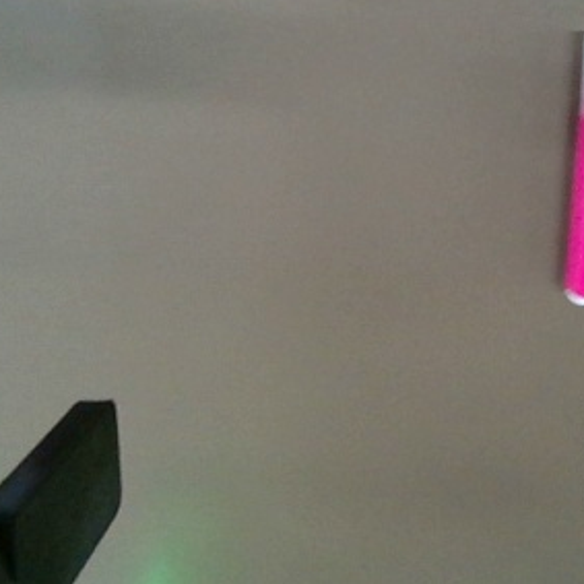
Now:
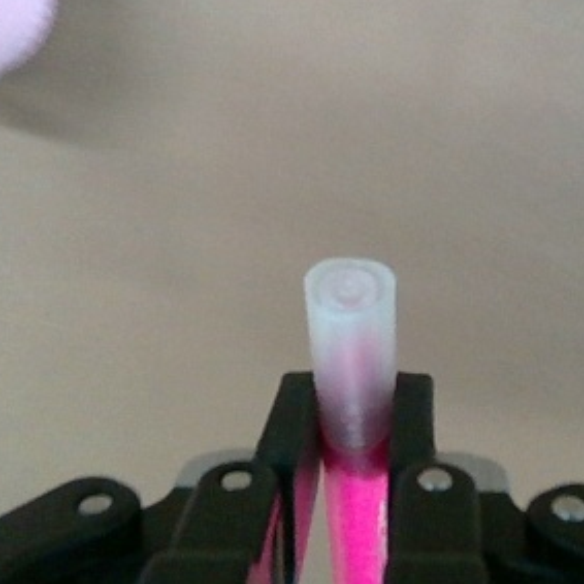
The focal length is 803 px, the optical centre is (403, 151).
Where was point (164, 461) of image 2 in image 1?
[252, 314]
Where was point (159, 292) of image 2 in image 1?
[197, 133]
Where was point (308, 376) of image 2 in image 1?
on the gripper
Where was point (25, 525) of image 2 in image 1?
on the gripper
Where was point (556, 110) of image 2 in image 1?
out of view
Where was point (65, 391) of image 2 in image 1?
[140, 254]
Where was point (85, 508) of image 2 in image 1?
on the gripper
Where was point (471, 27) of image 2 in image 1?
out of view
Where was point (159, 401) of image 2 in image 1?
[230, 251]
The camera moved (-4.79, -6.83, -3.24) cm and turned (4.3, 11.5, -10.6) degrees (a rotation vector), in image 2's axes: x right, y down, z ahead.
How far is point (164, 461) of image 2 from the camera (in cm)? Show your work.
Match in image 1: (252, 314)
Lens distortion: small
With the camera's turn undone = (252, 314) rotated by (-4.3, -11.5, 10.6) degrees = (36, 342)
Disparity in x = 36 - 164 = -128 px
Pixels from centre = 36 - 403 = -367 px
Depth = (focal length * move right - pixels from centre * move ahead) / disparity = (803 * (-4.79) - (-367) * (-3.24)) / (-128) = (-3846.37 - 1189.08) / (-128) = -5035.45 / (-128) = 39.3 cm
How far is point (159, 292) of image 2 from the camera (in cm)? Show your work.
Match in image 1: (197, 133)
Lens distortion: small
With the camera's turn undone = (197, 133) rotated by (-4.3, -11.5, 10.6) degrees = (16, 138)
Disparity in y = 138 - 292 = -154 px
Pixels from centre = 138 - 151 = -13 px
Depth = (focal length * move down - pixels from centre * move ahead) / disparity = (803 * (-6.83) - (-13) * (-3.24)) / (-154) = (-5484.49 - 42.12) / (-154) = -5526.61 / (-154) = 35.9 cm
